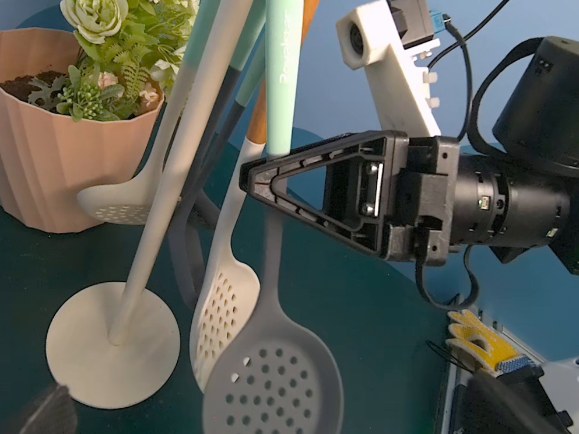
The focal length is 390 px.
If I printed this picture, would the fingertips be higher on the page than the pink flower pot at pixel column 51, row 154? no
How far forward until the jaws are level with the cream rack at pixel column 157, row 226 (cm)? 21.1
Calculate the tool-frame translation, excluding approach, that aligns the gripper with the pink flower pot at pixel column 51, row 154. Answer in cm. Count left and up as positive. (22.1, -8.6)
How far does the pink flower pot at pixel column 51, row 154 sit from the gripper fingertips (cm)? 38.7
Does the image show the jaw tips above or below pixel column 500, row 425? above
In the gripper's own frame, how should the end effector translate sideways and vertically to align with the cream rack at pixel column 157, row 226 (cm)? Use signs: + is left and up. (9.0, -10.4)
